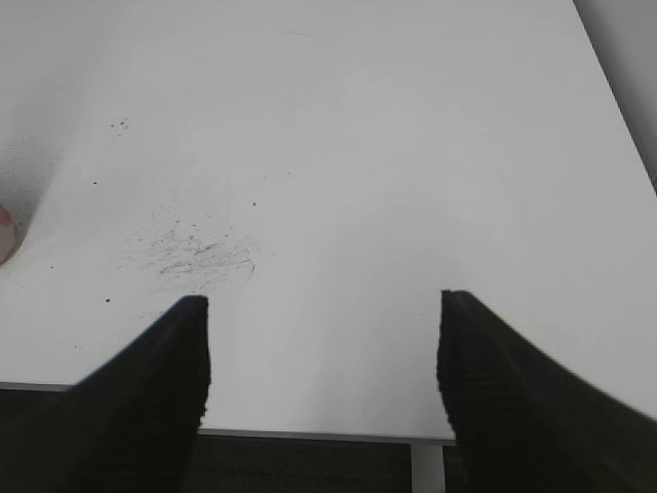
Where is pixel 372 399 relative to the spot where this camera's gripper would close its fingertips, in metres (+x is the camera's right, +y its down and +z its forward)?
(0.029, 0.089, 0.216)

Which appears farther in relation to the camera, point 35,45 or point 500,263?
point 35,45

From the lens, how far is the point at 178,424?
0.098 meters

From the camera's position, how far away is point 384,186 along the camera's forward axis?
443 millimetres

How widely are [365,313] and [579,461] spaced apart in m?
0.314

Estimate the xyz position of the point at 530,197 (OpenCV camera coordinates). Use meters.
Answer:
(0.170, -0.026, 0.432)

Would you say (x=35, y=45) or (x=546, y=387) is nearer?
(x=546, y=387)

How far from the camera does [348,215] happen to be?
1.394 ft

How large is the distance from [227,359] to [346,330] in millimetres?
87

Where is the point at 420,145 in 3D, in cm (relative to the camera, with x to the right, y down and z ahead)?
(8.3, -7.7, 47.0)

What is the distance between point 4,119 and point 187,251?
25.6cm

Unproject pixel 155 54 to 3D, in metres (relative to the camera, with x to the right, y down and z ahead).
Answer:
(-0.192, -0.189, 0.554)

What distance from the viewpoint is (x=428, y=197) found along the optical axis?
0.434 meters

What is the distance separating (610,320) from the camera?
36.7 cm

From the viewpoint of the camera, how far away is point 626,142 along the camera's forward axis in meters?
0.469

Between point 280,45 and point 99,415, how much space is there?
0.540m

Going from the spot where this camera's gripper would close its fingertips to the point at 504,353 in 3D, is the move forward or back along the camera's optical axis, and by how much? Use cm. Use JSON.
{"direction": "back", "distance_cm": 3.2}

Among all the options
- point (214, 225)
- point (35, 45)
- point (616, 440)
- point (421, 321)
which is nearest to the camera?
point (616, 440)

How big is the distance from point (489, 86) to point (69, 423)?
0.515 metres

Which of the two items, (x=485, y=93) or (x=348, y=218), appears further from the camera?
(x=485, y=93)

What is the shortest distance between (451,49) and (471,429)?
0.518 meters

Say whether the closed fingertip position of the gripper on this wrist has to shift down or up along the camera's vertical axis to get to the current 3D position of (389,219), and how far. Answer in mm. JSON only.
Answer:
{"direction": "up", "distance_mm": 33}

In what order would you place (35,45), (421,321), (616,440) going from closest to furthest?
1. (616,440)
2. (421,321)
3. (35,45)

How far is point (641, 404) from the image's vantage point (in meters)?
0.334

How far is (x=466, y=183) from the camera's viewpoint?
0.442m

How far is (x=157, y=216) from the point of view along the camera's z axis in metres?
0.427

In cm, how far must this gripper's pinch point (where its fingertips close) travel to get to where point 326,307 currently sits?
25.7
